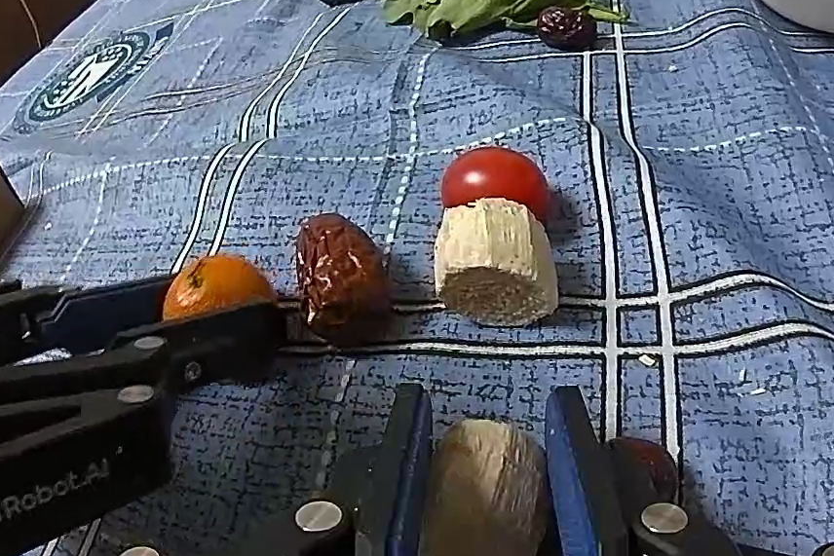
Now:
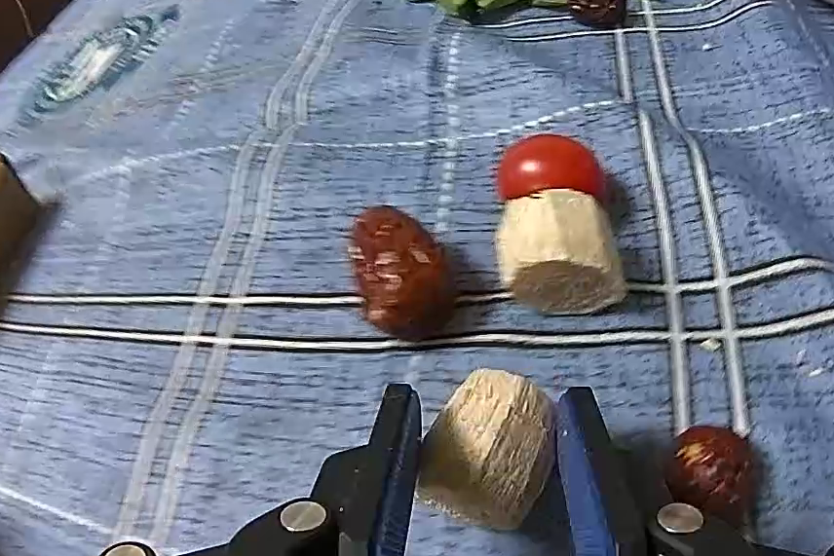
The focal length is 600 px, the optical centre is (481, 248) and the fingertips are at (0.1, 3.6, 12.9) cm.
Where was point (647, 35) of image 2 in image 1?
[614, 57]
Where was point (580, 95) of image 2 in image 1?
[535, 112]
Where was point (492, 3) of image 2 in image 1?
[465, 25]
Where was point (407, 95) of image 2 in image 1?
[372, 112]
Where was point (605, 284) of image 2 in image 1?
[536, 294]
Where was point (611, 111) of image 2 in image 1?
[564, 127]
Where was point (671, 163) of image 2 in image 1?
[619, 177]
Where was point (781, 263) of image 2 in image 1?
[724, 278]
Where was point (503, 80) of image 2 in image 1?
[463, 97]
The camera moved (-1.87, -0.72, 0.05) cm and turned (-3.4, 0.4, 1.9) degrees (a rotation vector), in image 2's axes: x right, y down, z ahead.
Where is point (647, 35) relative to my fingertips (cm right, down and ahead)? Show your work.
Same point in image 1: (614, 57)
Lens distortion: too large to triangulate
Depth by eye ≈ 24.3 cm
Right of the camera ≈ 7.2 cm
Down from the camera ≈ -9.3 cm
From the fingertips = (right, down, depth) − fingertips = (7.2, -9.3, 24.3) − (0.1, 3.6, 12.9) = (7.1, -12.9, 11.4) cm
Between the fingers? no
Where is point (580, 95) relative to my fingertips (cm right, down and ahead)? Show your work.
Same point in image 1: (535, 112)
Lens distortion: small
Without the rotation = (535, 112) rotated by (3.4, -0.4, -1.9) degrees = (526, 72)
Shift in x = 526 − 580 = -54 px
Pixels from centre = 526 − 481 = 45 px
Depth = (focal length × move right − pixels from centre × move ahead) ÷ shift = (600 × (-1.87) − 45 × 0.05) ÷ (-54) = (-1122 − 2.25) ÷ (-54) = -1124.25 ÷ (-54) = 20.8 cm
Right of the camera = (x − centre x) × depth ÷ focal length = (580 − 481) × 20.8 ÷ 600 = 3.4 cm
Down from the camera = (y − centre y) × depth ÷ focal length = (95 − 248) × 20.8 ÷ 600 = -5.3 cm
From the fingertips = (right, down, depth) − fingertips = (3.4, -5.3, 20.8) − (0.1, 3.6, 12.9) = (3.3, -8.9, 7.9) cm
Between the fingers? no
